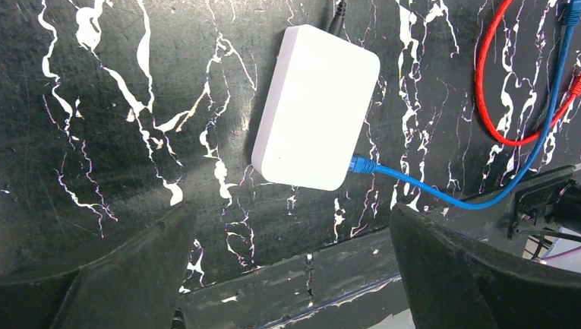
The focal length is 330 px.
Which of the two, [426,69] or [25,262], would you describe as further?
[426,69]

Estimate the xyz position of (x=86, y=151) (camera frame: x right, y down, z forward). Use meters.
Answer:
(-0.118, -0.007, 0.191)

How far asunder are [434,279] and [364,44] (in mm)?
195

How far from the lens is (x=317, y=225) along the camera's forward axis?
282 mm

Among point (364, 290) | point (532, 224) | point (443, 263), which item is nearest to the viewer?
point (443, 263)

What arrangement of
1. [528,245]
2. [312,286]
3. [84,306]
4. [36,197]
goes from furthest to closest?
[528,245], [312,286], [36,197], [84,306]

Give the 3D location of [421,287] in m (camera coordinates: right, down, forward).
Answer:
(0.045, 0.042, 0.111)

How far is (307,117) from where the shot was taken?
0.220 metres

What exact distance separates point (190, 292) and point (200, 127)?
12.8cm

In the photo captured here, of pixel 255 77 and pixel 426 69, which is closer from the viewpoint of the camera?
pixel 255 77

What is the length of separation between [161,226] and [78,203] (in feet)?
0.390

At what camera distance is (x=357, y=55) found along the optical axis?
223 mm

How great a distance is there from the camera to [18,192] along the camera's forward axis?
0.183 metres

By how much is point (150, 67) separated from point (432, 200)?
0.947 feet

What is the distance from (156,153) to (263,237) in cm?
10.5

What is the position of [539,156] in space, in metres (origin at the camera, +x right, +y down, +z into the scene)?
(0.315, -0.010, 0.404)

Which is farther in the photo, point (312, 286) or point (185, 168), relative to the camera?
point (312, 286)

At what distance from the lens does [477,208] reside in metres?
0.368

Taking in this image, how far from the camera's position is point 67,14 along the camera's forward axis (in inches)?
6.69

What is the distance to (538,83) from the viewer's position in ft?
1.172

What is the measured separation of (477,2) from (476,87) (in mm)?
75

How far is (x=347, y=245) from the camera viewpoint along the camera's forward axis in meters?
0.307

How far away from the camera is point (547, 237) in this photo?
47.2 cm
